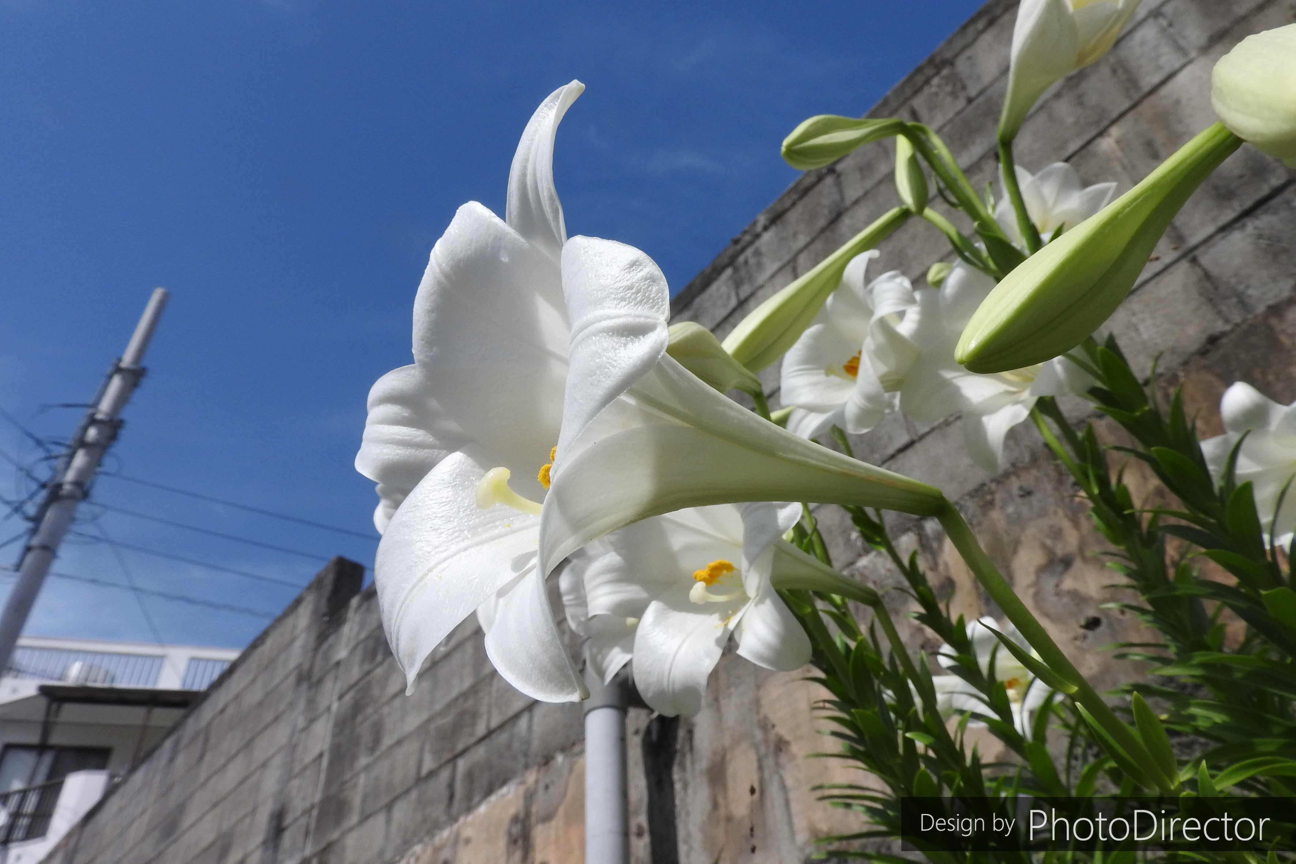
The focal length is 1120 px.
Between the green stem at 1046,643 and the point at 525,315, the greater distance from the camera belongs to the point at 525,315.
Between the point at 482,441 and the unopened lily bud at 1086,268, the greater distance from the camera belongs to the point at 482,441.
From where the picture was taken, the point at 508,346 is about 45 cm away.
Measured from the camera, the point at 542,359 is 45 cm away.
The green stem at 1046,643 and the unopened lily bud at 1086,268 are 12 cm apart.
